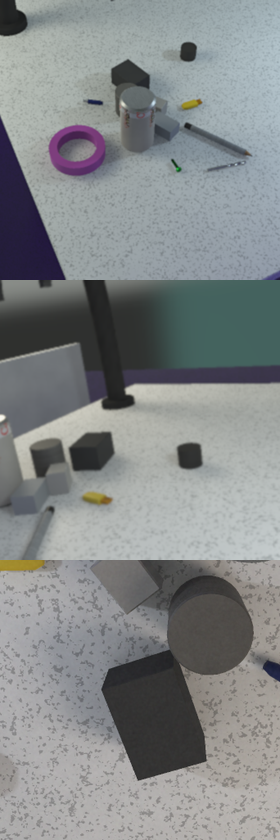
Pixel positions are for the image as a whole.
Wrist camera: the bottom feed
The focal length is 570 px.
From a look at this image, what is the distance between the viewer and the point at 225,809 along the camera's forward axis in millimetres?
450

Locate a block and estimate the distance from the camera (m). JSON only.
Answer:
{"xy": [127, 575], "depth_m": 0.350}

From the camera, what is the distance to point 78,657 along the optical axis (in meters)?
0.41

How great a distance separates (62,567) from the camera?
1.268 feet

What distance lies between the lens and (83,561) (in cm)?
38.4

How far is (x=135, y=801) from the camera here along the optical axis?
1.484ft

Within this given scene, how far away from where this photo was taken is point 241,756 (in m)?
0.43

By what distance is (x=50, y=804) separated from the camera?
1.505ft

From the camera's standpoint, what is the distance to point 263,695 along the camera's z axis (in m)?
0.41

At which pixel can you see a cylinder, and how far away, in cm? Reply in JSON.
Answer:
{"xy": [209, 626], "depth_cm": 33.6}
